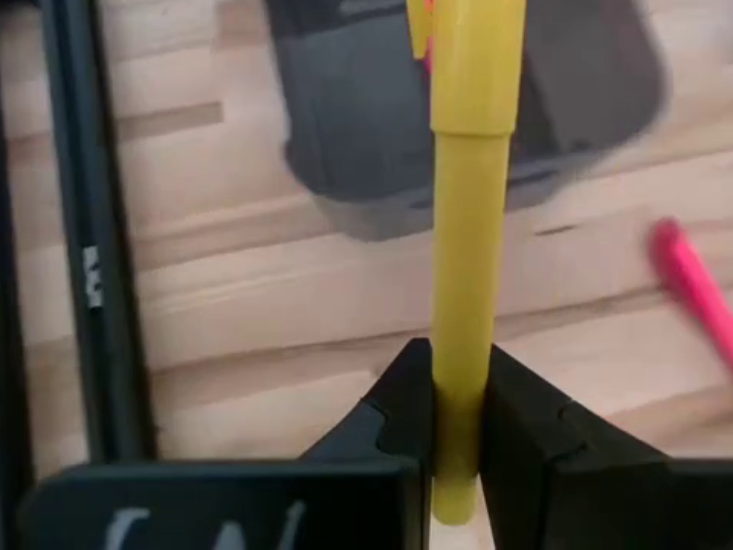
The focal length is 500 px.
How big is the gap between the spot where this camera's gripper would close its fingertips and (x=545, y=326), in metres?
0.144

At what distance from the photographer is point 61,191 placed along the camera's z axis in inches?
9.43

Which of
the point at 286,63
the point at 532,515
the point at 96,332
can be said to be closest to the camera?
the point at 532,515

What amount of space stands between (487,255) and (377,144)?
0.195 metres

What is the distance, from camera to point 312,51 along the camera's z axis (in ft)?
0.884

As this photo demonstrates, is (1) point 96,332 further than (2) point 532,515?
Yes

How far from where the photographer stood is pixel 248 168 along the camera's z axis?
0.843 ft

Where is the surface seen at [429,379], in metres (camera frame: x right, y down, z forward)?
(0.011, 0.018, 0.083)

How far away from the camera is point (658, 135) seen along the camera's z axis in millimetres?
255

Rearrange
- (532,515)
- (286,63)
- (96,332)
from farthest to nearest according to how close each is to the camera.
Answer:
(286,63), (96,332), (532,515)

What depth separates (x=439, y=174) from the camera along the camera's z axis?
71 mm

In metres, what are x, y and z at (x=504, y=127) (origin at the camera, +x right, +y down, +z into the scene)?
(0.019, -0.020, 0.065)

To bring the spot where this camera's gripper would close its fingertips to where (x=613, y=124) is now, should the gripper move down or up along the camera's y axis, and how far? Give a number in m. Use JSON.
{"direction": "up", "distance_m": 0.077}

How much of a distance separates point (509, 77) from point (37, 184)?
0.267 meters

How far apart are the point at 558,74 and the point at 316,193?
0.148 metres

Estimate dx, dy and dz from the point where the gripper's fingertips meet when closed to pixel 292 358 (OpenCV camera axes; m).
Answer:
(-0.054, 0.019, 0.127)

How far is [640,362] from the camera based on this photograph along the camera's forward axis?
0.230m

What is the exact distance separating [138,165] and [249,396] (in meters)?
0.129

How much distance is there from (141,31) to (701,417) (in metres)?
0.349

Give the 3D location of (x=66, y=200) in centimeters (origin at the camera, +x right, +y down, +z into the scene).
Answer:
(-13.7, -3.4, 23.8)

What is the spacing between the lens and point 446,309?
78 mm

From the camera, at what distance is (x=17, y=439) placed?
0.732 ft

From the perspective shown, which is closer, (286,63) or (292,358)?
(292,358)

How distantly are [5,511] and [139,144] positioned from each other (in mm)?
172

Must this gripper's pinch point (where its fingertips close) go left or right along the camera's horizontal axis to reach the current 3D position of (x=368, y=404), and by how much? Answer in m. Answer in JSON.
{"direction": "left", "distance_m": 0.019}

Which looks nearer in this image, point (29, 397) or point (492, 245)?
point (492, 245)

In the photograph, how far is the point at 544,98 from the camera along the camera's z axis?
0.854 feet
